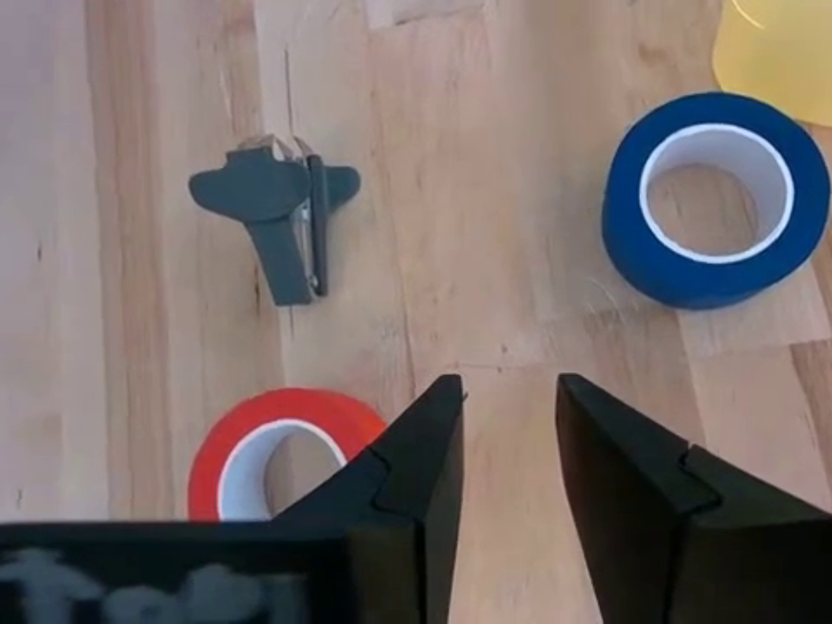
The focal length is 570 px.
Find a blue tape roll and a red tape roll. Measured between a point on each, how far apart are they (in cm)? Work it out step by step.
Blue tape roll: pixel (720, 130), depth ≈ 16.3 cm
Red tape roll: pixel (226, 496), depth ≈ 16.8 cm
Offset in the image plane ≈ 18.1 cm
Depth offset = 16.8 − 16.3 = 0.5 cm
Straight-line distance = √(offset in the image plane² + depth offset²) = √(18.1² + 0.5²) = 18.1 cm
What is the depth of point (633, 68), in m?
0.196
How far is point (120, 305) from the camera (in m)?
0.211
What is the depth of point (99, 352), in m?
0.209
